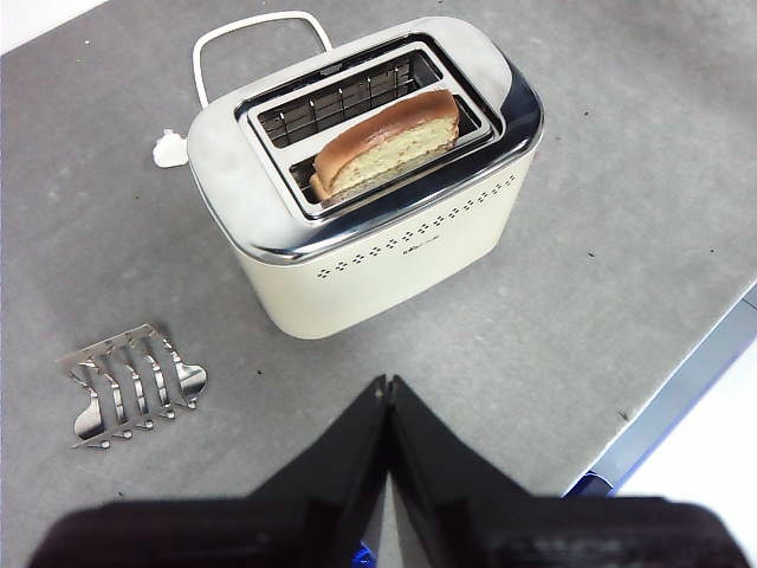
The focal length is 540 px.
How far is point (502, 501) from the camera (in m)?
0.057
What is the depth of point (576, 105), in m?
0.637
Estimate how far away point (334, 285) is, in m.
0.401
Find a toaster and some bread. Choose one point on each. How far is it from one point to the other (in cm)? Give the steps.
Toaster: at (329, 263), depth ≈ 36.7 cm
Bread: at (416, 129), depth ≈ 34.8 cm
Gap in the image plane ≈ 10.4 cm
Depth gap = 36.7 - 34.8 = 1.9 cm
Total distance = sqrt(gap in the image plane^2 + depth gap^2) = sqrt(10.4^2 + 1.9^2) = 10.6 cm
